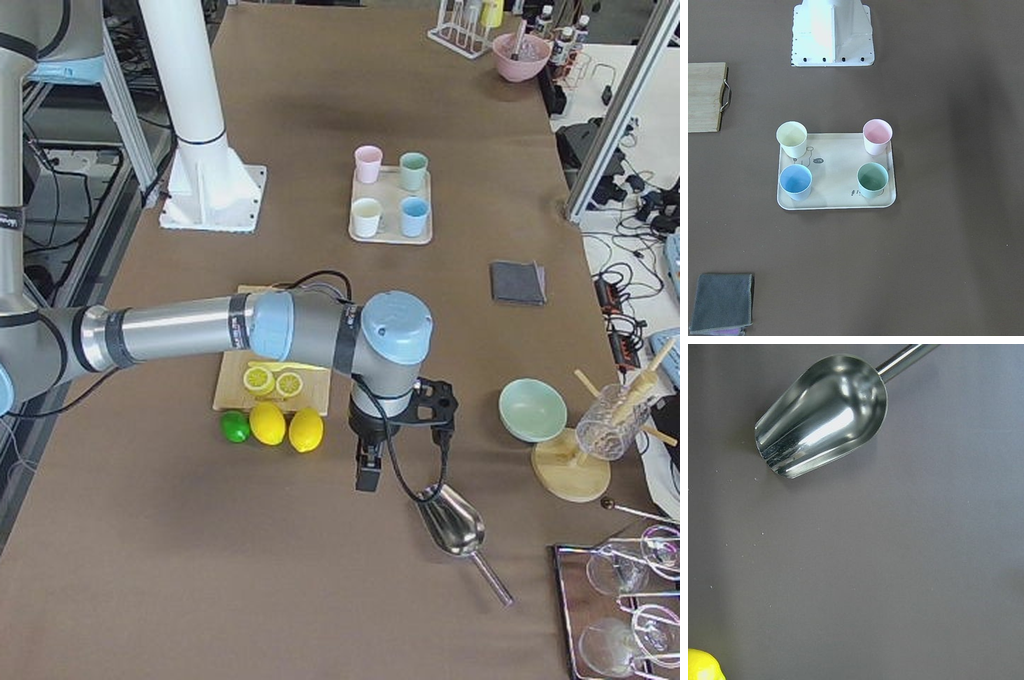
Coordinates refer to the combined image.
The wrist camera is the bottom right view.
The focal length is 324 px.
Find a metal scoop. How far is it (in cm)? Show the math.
Position in the image: (824, 414)
Edges: (812, 366), (879, 429)
Size in the image = √((879 - 812)² + (429 - 366)²) = 92 px
True size ≈ 9.3 cm
Depth = focal length · true size / size in the image = 324 · 9.3 / 92 = 32.8 cm
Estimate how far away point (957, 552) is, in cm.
39.7
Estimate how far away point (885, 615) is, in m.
0.394
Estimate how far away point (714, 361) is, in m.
0.355
